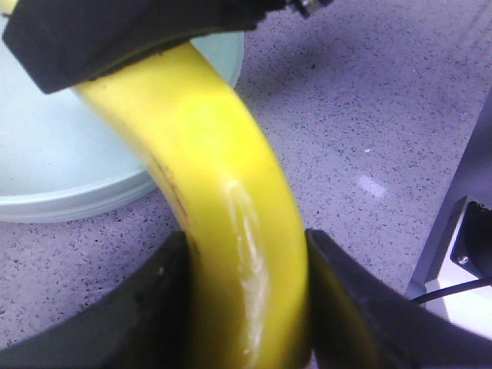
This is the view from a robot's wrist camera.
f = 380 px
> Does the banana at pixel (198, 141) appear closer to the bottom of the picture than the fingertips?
No.
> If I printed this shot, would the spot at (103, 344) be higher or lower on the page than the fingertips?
The spot at (103, 344) is lower in the shot.
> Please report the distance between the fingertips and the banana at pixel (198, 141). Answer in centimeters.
The distance separating the banana at pixel (198, 141) from the fingertips is 4.7 cm.
